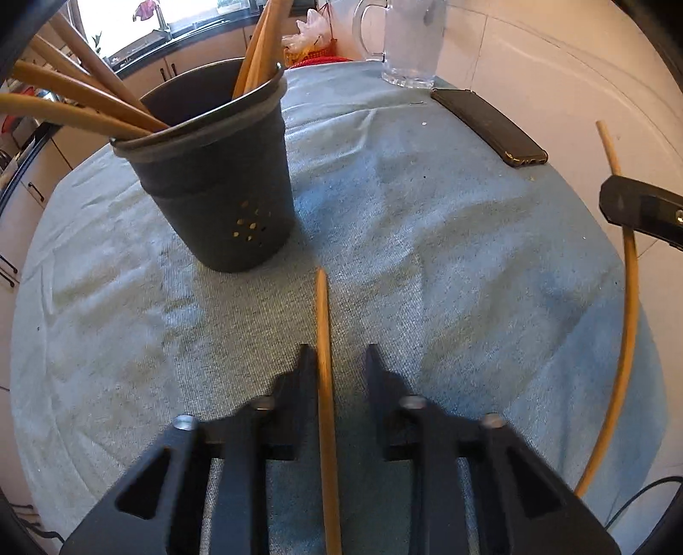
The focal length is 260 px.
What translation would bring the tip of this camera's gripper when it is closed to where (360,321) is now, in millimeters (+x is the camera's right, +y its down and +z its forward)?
(11, -15, 7)

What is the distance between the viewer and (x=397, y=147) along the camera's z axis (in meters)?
0.206

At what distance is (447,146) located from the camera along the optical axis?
211 mm

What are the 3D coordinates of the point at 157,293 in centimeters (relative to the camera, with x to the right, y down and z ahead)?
(-12.0, 0.6, 14.3)

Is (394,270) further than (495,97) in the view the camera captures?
No

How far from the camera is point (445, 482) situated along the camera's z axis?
0.152ft

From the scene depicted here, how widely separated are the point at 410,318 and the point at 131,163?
0.507 ft

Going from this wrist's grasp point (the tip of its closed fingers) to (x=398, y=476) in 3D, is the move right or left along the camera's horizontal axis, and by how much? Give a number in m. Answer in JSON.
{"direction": "right", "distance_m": 0.029}

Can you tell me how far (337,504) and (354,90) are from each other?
393 mm

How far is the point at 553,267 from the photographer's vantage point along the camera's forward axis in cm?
15.3

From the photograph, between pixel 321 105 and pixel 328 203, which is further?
pixel 321 105

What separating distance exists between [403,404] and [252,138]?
0.361ft

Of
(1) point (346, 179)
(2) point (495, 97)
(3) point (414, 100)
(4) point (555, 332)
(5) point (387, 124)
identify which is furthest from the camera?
(2) point (495, 97)

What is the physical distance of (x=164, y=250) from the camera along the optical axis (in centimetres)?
15.8

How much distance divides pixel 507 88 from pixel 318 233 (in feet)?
1.564

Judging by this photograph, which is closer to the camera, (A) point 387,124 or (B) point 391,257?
(B) point 391,257

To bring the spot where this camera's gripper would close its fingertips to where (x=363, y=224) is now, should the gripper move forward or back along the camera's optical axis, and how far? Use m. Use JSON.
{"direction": "forward", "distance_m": 0.035}

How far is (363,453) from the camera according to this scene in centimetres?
10.7

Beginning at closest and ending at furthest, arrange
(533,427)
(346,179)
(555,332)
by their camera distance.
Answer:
(533,427), (555,332), (346,179)

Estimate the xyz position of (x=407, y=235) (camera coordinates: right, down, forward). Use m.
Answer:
(0.044, -0.031, 0.162)

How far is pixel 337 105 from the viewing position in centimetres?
24.2

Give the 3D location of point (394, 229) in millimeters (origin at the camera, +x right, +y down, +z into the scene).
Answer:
(35, -36, 164)

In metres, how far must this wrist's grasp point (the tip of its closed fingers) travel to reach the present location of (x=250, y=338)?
0.048

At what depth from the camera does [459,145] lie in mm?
214

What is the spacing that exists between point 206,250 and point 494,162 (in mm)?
258

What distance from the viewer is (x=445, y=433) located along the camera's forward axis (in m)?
0.065
